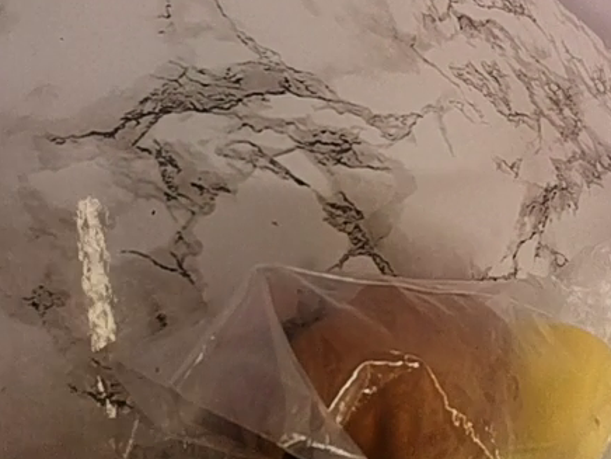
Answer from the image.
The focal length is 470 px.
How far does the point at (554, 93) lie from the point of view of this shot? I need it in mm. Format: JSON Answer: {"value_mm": 338}
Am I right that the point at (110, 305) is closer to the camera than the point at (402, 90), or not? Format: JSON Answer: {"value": true}
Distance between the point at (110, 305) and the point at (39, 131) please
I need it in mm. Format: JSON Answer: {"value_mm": 50}
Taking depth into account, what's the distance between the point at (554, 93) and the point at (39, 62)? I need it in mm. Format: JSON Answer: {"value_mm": 363}
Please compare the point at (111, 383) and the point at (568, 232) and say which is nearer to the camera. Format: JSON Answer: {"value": "point at (111, 383)"}
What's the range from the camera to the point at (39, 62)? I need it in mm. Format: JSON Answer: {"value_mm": 114}
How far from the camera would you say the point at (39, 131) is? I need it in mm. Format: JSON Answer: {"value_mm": 111}
